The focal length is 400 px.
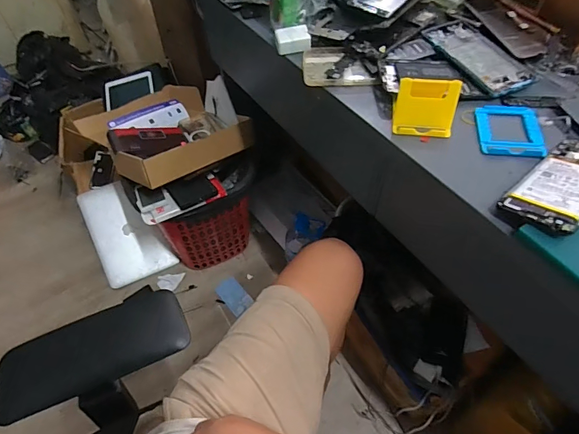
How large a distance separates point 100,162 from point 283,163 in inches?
23.57

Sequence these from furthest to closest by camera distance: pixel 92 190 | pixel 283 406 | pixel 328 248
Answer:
pixel 92 190, pixel 328 248, pixel 283 406

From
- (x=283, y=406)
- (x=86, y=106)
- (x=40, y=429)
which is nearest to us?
(x=283, y=406)

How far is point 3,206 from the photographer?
1.362m

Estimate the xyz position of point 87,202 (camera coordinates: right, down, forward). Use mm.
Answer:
(-638, -47, 1205)

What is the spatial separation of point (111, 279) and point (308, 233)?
65.0cm

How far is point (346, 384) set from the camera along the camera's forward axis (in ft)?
3.372

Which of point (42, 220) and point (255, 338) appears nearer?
point (255, 338)

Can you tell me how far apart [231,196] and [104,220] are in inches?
20.13

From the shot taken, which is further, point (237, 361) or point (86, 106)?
point (86, 106)

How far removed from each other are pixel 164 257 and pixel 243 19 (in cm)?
77.8

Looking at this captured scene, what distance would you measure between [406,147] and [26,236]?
1.302 m

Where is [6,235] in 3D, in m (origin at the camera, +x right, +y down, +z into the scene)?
(-0.970, 0.062, 1.287)

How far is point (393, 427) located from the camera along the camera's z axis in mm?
972

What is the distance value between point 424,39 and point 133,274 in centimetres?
101.6

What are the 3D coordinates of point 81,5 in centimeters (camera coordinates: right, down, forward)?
(-122.7, -124.8, 224.7)

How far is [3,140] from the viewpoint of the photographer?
1522 millimetres

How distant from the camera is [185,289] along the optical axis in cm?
119.1

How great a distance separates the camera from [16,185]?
56.63 inches

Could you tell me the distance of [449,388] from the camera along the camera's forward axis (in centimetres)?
86.2

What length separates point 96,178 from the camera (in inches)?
48.64

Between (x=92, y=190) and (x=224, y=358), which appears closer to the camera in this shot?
(x=224, y=358)

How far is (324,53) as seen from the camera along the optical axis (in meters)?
0.630
